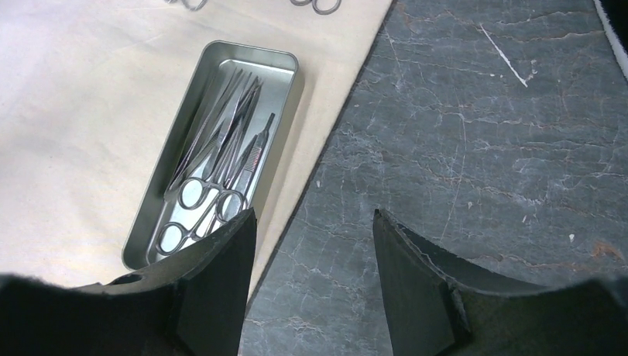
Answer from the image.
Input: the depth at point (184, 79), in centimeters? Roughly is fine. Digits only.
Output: 32
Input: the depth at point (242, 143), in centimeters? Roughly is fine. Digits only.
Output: 29
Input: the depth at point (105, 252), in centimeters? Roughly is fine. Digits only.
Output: 29
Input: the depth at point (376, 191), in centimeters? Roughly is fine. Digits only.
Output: 27
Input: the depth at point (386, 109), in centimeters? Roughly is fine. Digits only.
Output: 28
